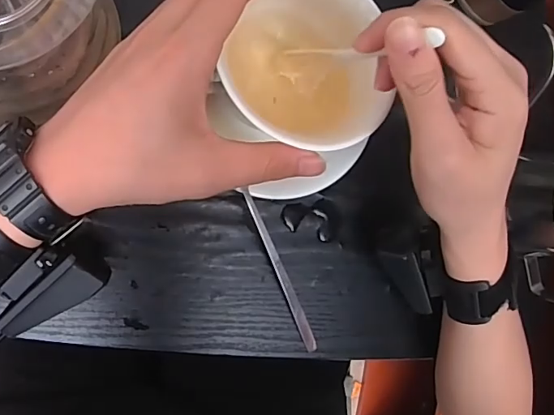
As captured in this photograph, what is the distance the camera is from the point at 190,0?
0.212 metres

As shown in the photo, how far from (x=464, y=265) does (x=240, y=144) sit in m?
0.140

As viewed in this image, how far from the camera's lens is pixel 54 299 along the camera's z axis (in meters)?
0.245

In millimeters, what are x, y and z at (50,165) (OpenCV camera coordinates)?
(-100, -19, 205)

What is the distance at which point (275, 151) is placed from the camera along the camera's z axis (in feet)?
0.784

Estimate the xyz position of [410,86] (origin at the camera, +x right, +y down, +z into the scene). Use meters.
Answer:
(0.060, -0.050, 0.204)

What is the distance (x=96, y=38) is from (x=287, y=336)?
0.222 meters

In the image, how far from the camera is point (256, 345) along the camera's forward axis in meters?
0.324

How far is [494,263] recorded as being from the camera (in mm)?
264

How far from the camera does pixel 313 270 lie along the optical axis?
337 millimetres

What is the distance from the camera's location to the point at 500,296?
0.274 meters

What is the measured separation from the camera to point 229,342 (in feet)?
1.045

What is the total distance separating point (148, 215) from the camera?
0.997ft

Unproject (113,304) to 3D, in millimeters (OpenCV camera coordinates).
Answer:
(-100, 61, 295)
